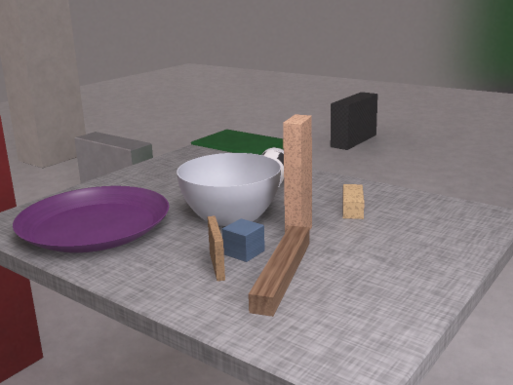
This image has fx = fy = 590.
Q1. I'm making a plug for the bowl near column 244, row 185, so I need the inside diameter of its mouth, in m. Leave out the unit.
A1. 0.16

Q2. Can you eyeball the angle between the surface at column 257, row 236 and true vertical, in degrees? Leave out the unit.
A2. 0

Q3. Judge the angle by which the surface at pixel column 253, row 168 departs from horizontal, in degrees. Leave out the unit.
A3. 77

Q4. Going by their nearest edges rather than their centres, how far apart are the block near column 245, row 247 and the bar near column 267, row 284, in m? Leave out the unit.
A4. 0.03

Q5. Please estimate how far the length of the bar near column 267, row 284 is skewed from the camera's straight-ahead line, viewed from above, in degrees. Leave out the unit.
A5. 18

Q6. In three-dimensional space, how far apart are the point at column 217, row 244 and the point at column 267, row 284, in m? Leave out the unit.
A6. 0.09

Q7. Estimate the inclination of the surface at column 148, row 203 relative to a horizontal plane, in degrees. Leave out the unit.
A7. 38

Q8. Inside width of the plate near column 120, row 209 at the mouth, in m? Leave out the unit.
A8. 0.23

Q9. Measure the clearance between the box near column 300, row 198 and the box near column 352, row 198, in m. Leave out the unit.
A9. 0.06

